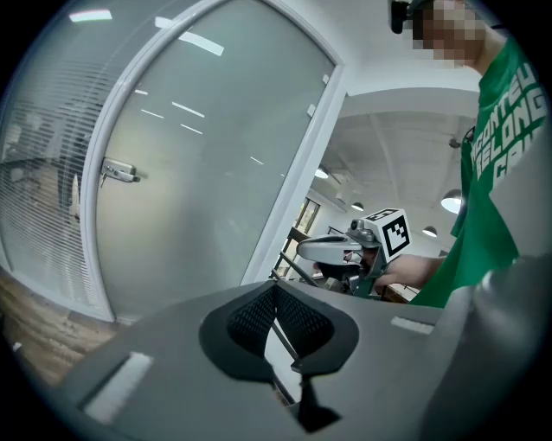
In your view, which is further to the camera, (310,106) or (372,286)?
(310,106)

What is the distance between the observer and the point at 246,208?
0.699 m

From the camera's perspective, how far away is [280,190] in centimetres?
75.7

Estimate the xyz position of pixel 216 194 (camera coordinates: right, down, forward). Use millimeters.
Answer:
(-287, -127, 595)

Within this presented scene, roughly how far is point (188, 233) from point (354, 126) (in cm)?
359.4

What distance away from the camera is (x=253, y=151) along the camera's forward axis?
610mm

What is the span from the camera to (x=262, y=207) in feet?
2.448

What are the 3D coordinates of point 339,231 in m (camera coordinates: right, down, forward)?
(3.180, 0.550, 6.152)

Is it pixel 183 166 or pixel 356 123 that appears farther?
pixel 356 123

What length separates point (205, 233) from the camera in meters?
0.631

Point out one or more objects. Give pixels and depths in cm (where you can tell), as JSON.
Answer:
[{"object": "door", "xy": [207, 171], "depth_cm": 53.5}, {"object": "handle", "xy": [116, 173]}]

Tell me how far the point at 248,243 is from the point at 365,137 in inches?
140.35

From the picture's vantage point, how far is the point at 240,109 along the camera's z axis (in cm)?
49.4

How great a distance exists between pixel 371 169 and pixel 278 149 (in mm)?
4242

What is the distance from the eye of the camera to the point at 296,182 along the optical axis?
0.754m

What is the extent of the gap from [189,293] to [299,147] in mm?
1148

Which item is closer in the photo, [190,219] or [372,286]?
[372,286]

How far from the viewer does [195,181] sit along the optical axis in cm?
52.4
